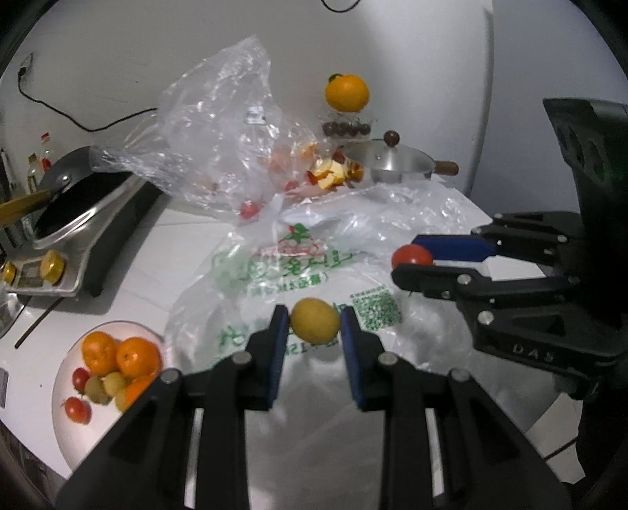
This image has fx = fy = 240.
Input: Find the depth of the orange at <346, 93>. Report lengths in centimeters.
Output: 41.5 centimeters.
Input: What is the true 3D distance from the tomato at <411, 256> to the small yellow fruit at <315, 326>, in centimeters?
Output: 7.6 centimeters.
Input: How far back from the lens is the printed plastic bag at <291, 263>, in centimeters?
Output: 26.3 centimeters.
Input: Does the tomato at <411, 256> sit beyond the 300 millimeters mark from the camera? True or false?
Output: False.
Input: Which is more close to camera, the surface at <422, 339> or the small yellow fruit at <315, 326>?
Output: The small yellow fruit at <315, 326>.
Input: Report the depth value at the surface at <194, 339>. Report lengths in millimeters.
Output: 163 millimeters.
